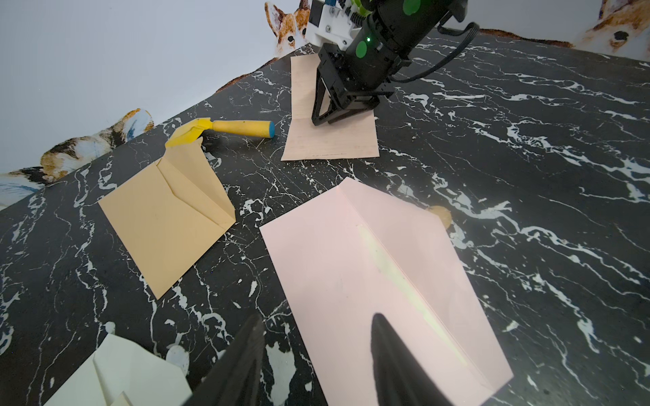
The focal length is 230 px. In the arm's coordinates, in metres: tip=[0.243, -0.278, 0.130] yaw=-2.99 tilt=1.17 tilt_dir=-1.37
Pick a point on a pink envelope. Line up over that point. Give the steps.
Pink envelope: at (351, 263)
Spot straight below the gripper: (337, 363)
Offset right in the image ≈ 0.019 m
Offset up in the image ≈ 0.078 m
Image right, in the arm's axes = (cos(yaw), sin(yaw)) = (cos(-2.99), sin(-2.99)) = (-0.989, -0.151)
Image up, in the arm's axes = (-sin(yaw), cos(yaw)) = (0.151, -0.989)
Move = offset right · image right + offset up · image up = 0.019 · (-0.989, -0.151) + 0.078 · (0.151, -0.989) = (-0.007, -0.080) m
New position = tip + move = (0.243, -0.278) + (-0.007, -0.080) = (0.236, -0.358) m
Length of the move = √((-0.007)² + (-0.080)²) = 0.080 m
Lined up to begin with (within 0.02 m)? 0.080 ≥ 0.02, so no
